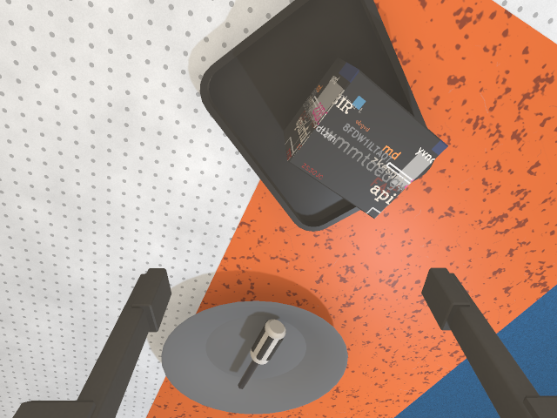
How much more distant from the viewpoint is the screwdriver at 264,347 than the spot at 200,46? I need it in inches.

4.4 inches.

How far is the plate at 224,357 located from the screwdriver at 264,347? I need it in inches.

2.9 inches.

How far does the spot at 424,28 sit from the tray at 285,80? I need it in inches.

3.6 inches.

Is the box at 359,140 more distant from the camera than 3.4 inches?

Yes.

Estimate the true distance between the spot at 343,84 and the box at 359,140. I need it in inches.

1.2 inches.

